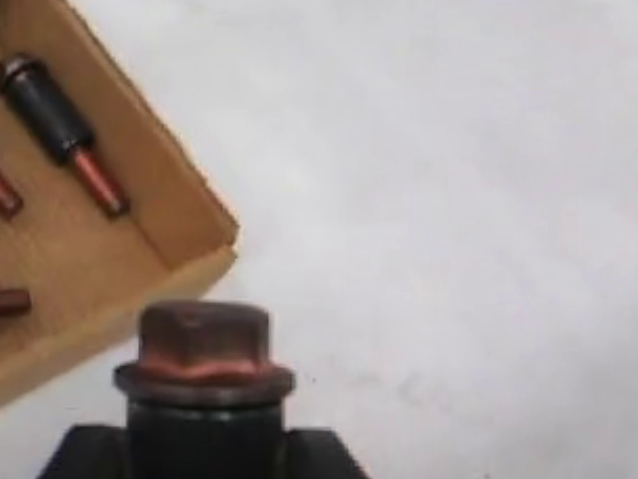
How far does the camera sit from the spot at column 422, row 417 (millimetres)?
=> 382 mm
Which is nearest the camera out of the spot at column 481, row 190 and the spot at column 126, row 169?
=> the spot at column 126, row 169
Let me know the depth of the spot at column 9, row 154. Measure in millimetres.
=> 373 mm
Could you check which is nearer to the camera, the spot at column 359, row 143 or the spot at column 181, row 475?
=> the spot at column 181, row 475
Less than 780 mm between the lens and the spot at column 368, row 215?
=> yes
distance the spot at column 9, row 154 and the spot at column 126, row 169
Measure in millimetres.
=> 45 mm
